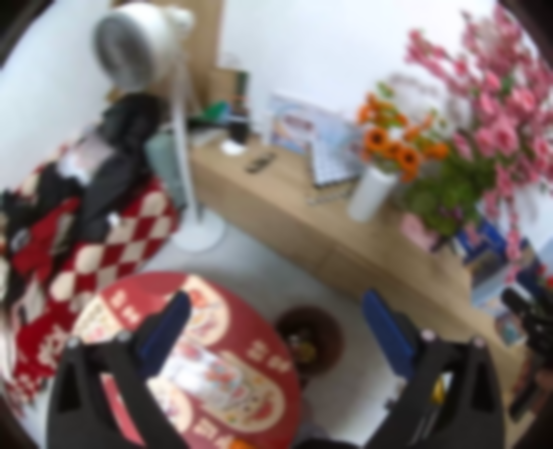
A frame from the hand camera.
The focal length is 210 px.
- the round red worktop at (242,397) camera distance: 0.339 meters
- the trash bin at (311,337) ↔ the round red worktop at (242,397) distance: 0.472 meters
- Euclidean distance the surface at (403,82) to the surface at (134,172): 0.986 meters
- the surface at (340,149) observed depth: 0.735 meters
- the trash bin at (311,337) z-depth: 0.754 meters
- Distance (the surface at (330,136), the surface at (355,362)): 0.983 meters
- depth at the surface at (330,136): 0.726 meters
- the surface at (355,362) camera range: 0.796 meters
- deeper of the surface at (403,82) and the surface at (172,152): the surface at (172,152)
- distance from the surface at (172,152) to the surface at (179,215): 0.416 meters
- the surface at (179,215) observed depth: 1.066 meters
